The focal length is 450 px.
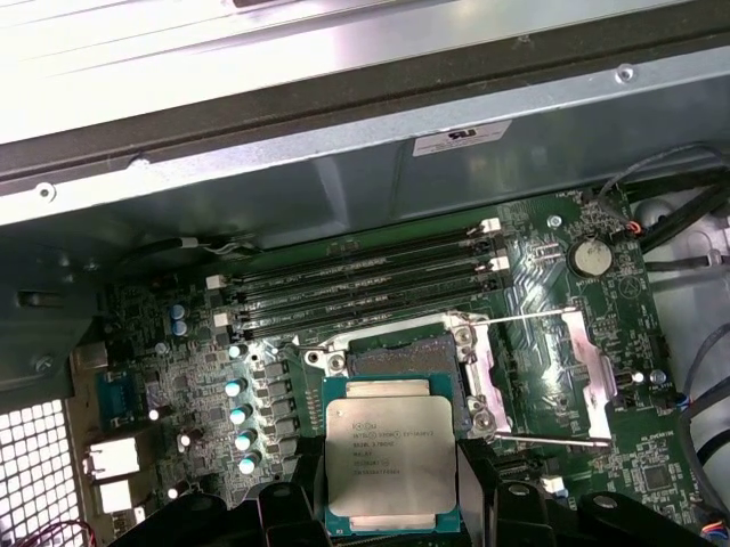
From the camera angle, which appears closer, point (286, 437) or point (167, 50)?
point (286, 437)

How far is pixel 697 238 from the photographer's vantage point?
0.868ft

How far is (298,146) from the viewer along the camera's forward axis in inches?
4.09

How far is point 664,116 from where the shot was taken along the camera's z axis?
0.492 ft

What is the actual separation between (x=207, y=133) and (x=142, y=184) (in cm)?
1.9

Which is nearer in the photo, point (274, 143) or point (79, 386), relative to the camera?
point (274, 143)

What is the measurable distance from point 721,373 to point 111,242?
321mm

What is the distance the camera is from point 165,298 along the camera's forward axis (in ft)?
0.83

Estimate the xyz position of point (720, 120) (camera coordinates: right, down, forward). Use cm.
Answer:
(13.3, -6.0, 16.7)

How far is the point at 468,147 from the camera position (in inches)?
5.92

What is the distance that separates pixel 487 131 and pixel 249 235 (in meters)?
0.12

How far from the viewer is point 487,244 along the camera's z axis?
241 millimetres

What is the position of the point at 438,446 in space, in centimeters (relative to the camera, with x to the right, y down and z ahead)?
(2.4, 5.4, 14.4)

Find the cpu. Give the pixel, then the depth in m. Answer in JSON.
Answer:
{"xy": [391, 460], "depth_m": 0.144}

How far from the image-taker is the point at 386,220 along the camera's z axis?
0.787 feet

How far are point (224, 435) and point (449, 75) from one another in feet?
0.71

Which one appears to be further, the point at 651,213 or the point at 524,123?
the point at 651,213

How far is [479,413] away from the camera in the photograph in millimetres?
238
